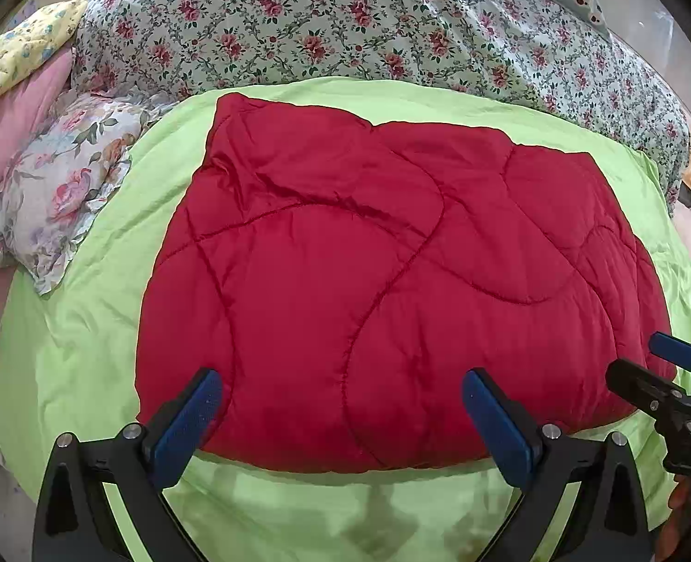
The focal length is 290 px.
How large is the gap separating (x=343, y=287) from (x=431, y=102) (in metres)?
0.442

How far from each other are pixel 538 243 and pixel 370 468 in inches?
7.29

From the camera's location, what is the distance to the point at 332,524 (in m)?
0.160

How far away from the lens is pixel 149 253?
278 millimetres

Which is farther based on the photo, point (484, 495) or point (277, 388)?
point (484, 495)

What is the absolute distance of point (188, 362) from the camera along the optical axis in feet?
0.448

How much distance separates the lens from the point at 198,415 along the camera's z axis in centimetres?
8.0

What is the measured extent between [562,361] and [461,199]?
13.2 centimetres

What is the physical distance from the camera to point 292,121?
0.679ft

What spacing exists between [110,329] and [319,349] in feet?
0.826

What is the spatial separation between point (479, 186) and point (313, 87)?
0.359 meters

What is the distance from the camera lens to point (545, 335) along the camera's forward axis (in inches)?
5.50

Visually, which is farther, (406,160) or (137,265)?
(137,265)

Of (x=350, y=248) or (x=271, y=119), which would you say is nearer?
(x=350, y=248)

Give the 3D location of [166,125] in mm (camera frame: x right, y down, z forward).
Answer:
(-308, -271, 371)

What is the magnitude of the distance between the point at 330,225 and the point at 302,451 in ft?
0.432

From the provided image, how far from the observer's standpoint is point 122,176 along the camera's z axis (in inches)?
13.50

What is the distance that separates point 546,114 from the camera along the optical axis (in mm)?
434

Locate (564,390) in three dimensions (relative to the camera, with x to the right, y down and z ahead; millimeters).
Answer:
(135, 66, 128)

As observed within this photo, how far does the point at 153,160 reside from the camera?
351mm

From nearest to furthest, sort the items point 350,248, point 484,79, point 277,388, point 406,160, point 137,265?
point 277,388 < point 350,248 < point 406,160 < point 137,265 < point 484,79

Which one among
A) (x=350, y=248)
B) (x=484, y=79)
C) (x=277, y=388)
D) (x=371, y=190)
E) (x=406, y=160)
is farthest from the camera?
(x=484, y=79)

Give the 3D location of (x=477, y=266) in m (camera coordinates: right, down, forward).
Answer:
(0.079, -0.009, 0.160)
